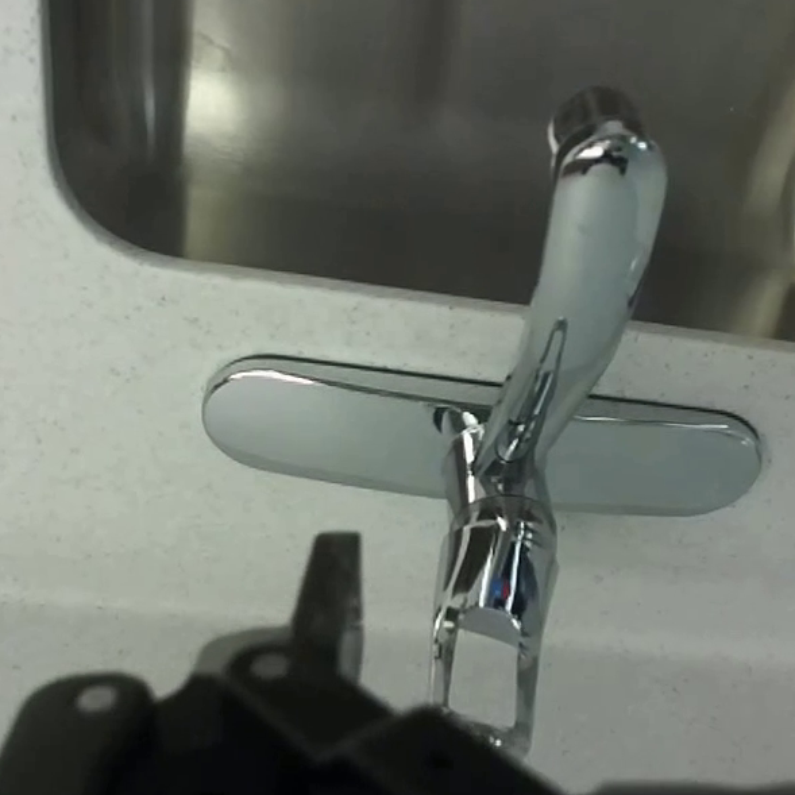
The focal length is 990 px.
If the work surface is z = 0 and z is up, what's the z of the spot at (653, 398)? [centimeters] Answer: Approximately 0.0 centimeters.
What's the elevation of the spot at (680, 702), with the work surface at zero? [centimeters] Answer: Approximately 3.5 centimeters.
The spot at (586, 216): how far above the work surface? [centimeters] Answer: Approximately 14.8 centimeters.
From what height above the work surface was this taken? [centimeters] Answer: Approximately 34.9 centimeters.
